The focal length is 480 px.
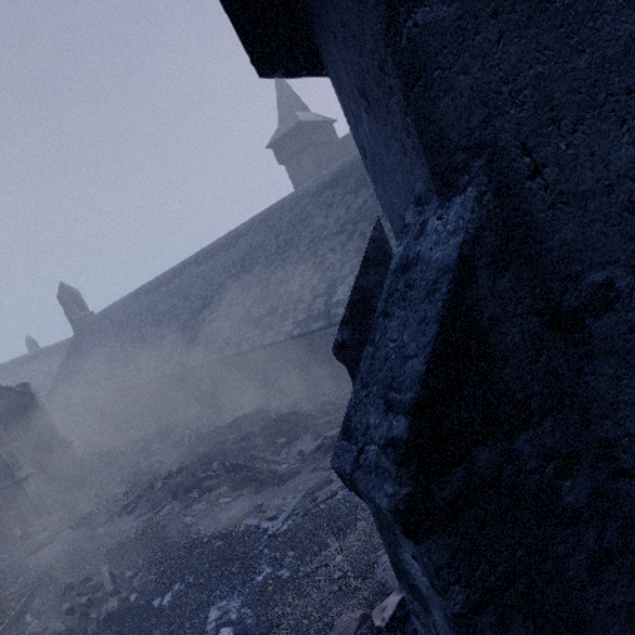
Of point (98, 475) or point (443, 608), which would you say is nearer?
point (443, 608)

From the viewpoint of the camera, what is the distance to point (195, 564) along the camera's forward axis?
1049cm

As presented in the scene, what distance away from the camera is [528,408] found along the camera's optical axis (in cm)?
201

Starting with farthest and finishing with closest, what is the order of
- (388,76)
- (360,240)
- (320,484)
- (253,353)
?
(253,353) → (360,240) → (320,484) → (388,76)

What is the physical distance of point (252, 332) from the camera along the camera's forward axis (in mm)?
22901

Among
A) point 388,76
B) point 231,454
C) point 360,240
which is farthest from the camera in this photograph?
point 360,240

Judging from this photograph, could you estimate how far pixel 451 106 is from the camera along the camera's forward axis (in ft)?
6.81

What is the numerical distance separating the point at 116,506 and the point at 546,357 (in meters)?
18.6

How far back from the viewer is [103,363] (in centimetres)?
3853

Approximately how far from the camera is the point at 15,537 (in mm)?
18615

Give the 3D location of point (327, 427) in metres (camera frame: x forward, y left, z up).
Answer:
(14.93, -0.39, -3.54)

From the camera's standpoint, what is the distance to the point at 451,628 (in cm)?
187

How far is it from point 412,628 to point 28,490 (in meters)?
17.4

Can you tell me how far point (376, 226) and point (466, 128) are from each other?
305 centimetres

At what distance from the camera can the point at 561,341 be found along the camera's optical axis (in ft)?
6.83

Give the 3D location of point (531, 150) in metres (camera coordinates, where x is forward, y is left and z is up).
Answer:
(1.92, -0.88, 0.68)

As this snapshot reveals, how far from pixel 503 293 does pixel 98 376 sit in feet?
131

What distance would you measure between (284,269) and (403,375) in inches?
839

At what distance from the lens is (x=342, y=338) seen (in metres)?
5.60

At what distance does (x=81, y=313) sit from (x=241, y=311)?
102ft

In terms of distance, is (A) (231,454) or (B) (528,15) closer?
(B) (528,15)

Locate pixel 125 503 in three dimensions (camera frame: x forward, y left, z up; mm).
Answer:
(16767, 6455, -6436)

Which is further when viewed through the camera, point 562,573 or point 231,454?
point 231,454
